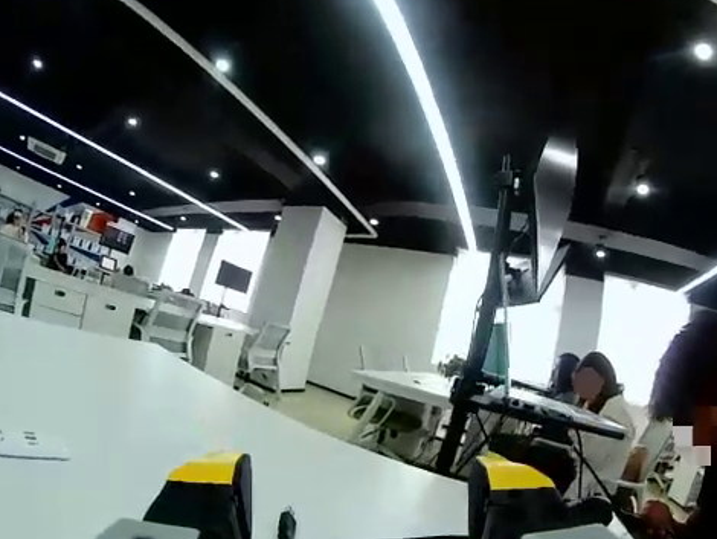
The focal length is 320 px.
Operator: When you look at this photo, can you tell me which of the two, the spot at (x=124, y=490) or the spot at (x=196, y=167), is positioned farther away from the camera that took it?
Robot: spot at (x=196, y=167)
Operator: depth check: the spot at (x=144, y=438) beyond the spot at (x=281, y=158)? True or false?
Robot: false
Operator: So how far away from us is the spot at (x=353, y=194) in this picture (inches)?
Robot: 172.5
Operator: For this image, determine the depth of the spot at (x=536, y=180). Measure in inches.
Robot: 15.9
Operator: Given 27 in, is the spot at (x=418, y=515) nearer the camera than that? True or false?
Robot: true
